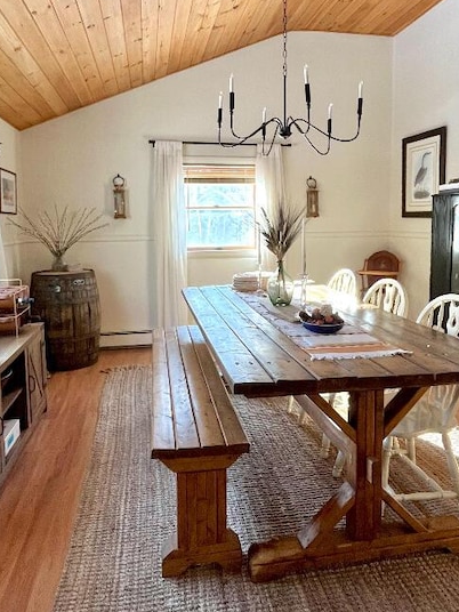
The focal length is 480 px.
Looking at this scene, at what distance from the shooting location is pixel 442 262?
12.0 ft

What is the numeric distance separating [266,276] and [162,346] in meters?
1.14

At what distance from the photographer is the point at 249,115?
14.9 ft

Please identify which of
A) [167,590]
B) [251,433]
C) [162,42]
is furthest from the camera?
[162,42]

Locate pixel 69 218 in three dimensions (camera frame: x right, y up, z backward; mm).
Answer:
(-1512, 837, -4478)

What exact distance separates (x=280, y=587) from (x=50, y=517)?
3.39 ft

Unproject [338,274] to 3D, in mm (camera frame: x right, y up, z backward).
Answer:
(792, 236, -3416)

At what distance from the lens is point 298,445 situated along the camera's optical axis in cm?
271

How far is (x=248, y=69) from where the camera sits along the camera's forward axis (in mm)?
4446

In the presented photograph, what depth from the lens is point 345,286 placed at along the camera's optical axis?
10.9 feet

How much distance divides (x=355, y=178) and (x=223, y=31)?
199 centimetres

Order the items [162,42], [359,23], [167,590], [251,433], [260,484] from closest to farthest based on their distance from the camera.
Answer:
[167,590]
[260,484]
[251,433]
[162,42]
[359,23]

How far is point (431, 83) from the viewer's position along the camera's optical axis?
163 inches

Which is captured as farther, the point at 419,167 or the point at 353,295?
the point at 419,167

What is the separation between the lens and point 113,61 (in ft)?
11.2

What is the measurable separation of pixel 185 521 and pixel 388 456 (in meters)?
0.86

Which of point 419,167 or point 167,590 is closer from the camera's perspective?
point 167,590

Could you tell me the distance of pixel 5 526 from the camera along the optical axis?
2.09m

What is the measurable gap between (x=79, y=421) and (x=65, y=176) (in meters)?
2.42

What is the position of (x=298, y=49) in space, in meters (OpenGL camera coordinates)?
(0.69, 2.57, -4.53)

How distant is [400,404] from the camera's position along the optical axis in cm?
182

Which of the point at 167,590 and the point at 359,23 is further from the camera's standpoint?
the point at 359,23

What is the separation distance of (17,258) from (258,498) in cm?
312
